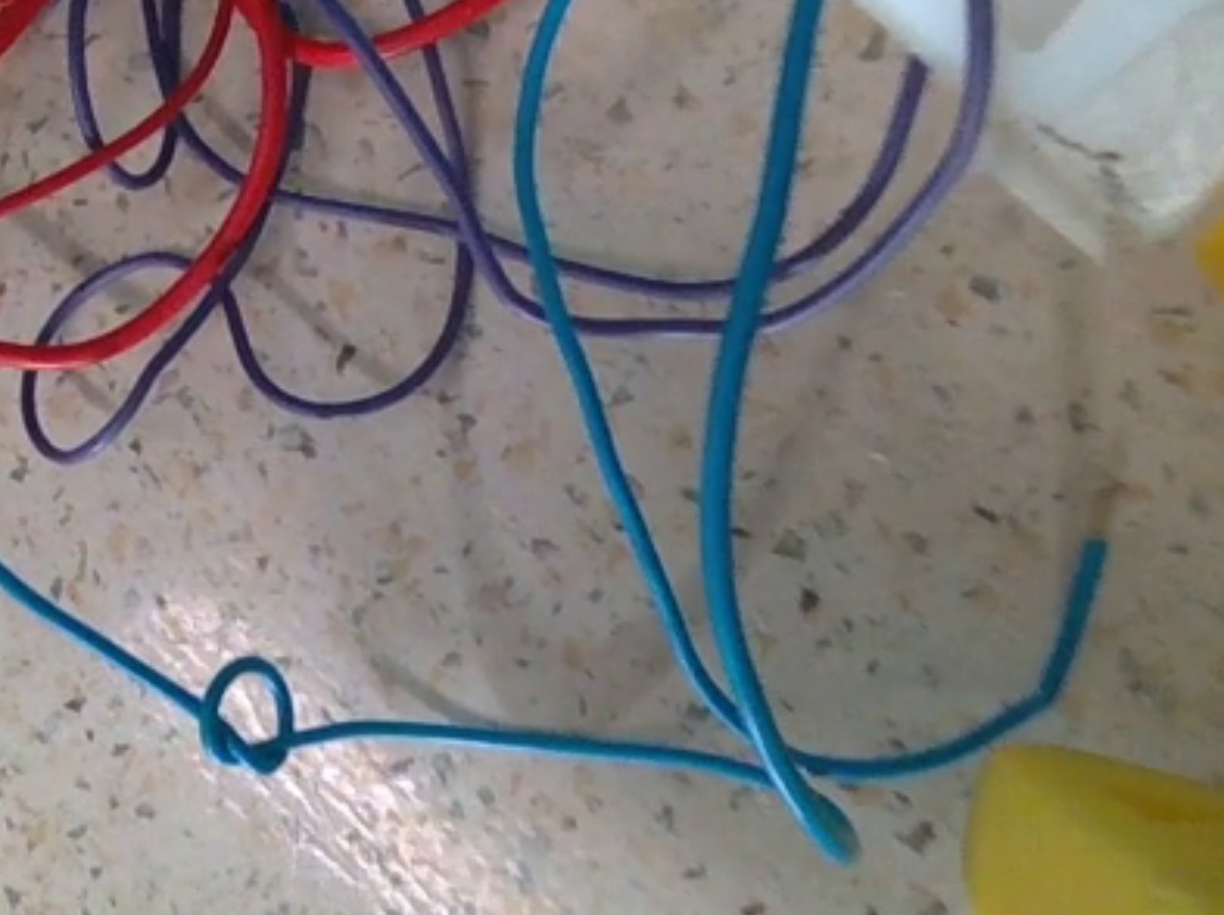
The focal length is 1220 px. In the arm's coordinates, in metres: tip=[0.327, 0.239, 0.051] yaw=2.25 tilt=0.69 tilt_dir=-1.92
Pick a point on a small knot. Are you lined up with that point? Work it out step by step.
Small knot: pixel (253, 714)
Spot straight below the gripper: (618, 724)
Gap right in the image ≈ -0.046 m
Gap up in the image ≈ -0.001 m
Image right, in the arm's axes = (cos(yaw), sin(yaw)) = (cos(2.25), sin(2.25)) = (-0.628, 0.778)
Image up, in the arm's axes = (-sin(yaw), cos(yaw)) = (-0.778, -0.628)
Move = gap right × image right + gap up × image up = -0.046 × (-0.628, 0.778) + (-0.001) × (-0.778, -0.628) = (0.030, -0.035) m
Target = tip + move = (0.327, 0.239) + (0.030, -0.035) = (0.357, 0.204) m
Length of the move = √(0.030² + (-0.035)²) = 0.046 m
Lined up (within 0.02 m)? 0.046 ≥ 0.02, so no
